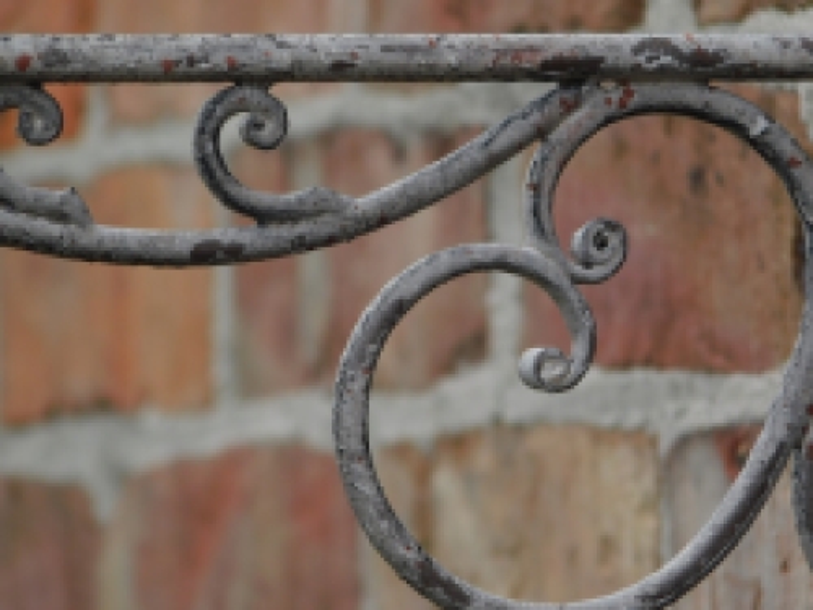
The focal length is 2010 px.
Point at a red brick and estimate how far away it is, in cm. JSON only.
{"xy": [685, 246], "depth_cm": 55.9}
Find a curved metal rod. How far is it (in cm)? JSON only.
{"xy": [257, 137], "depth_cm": 41.4}
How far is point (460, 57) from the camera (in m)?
0.412
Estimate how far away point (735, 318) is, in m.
0.536
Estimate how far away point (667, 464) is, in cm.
56.8
